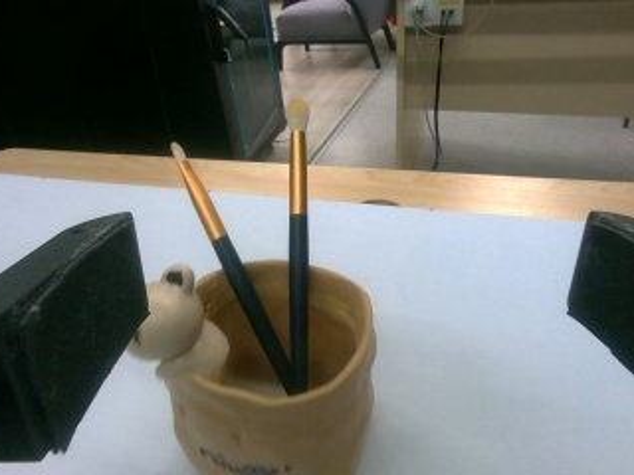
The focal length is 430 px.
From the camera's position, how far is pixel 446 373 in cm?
21.9

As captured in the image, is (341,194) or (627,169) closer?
(341,194)

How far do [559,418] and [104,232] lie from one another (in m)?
0.206

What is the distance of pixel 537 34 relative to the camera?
123.1 cm

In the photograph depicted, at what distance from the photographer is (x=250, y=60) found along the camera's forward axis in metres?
1.752

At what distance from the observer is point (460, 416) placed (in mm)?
199

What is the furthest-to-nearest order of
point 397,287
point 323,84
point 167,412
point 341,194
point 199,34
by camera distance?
1. point 323,84
2. point 199,34
3. point 341,194
4. point 397,287
5. point 167,412

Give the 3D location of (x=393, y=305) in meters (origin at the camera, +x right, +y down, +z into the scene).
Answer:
(0.046, 0.042, 0.261)

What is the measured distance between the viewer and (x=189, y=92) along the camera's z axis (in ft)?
4.633

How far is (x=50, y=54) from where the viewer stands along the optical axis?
4.203 ft

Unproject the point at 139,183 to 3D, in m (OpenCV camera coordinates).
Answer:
(-0.191, -0.059, 0.469)

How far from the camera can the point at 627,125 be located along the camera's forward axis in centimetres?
196.1

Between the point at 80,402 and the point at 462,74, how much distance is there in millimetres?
1491

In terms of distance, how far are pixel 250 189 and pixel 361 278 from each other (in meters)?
0.193

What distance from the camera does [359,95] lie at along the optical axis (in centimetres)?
266.2

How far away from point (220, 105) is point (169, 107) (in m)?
0.179

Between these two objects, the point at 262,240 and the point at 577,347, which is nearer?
the point at 577,347
